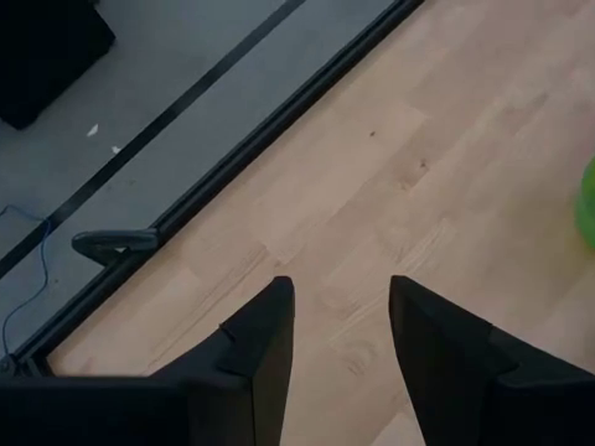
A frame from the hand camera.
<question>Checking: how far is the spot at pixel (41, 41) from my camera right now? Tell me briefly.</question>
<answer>Close to 1.66 metres.</answer>
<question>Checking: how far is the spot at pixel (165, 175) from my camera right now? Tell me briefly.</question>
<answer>Close to 1.47 metres.</answer>
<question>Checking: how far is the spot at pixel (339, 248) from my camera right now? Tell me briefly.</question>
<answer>Close to 0.42 metres.</answer>
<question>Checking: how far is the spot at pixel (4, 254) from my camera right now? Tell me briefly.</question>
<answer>Close to 1.49 metres.</answer>
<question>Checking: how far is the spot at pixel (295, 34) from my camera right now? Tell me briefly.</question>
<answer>Close to 1.64 metres.</answer>
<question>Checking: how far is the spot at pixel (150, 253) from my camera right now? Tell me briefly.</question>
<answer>Close to 0.46 metres.</answer>
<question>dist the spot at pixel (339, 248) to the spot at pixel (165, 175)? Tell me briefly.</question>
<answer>They're about 1.20 metres apart.</answer>
